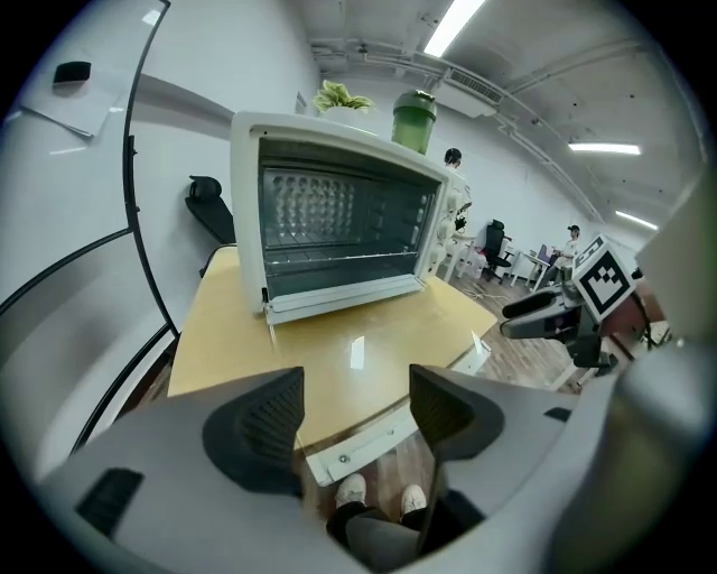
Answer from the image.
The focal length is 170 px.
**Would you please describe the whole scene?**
A pale countertop oven sits on a light wooden table, with a small leafy plant and a lidded container on top of it. Two gripper jaws are in the foreground, and another gripper with a black-and-white marker is on the right. Behind the table is a white-walled room with office chairs, desks and people in the background.

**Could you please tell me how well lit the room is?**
The room is brightly lit by long ceiling lights.

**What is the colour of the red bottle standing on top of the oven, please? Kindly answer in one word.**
Green

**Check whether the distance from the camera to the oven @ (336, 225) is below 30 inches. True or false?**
True

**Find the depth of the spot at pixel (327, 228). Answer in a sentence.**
In this image, the depth of the spot at pixel (327, 228) is roughly 18.7 inches.

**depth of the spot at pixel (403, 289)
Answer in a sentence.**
The z-distance from the camera to the spot at pixel (403, 289) is 13.6 inches.

